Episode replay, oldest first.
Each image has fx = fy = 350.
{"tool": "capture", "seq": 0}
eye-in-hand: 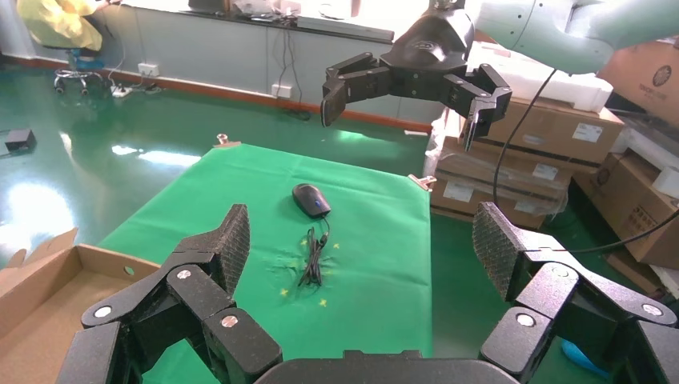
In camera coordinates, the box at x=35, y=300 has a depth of 48 cm.
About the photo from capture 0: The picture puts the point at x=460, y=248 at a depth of 176 cm.
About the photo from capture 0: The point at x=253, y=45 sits 274 cm from the camera.
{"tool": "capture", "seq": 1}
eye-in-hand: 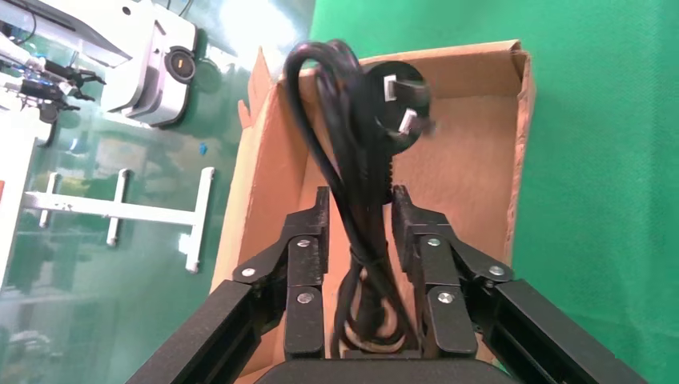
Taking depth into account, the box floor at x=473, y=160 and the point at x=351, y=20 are 17 cm apart.
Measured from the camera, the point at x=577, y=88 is 19 cm away.
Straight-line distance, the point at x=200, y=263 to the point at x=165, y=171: 55 cm.
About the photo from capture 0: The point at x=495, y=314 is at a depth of 145 cm.
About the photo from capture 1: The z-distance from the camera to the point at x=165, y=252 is 162 cm.
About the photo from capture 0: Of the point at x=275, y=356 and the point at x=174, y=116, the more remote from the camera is the point at x=174, y=116.
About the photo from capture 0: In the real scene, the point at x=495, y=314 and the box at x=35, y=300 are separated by 149 cm, point to point.
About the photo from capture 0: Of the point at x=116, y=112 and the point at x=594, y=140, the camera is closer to the point at x=594, y=140.
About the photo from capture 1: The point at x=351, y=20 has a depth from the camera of 30 cm.
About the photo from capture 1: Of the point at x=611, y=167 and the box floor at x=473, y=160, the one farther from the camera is the box floor at x=473, y=160.
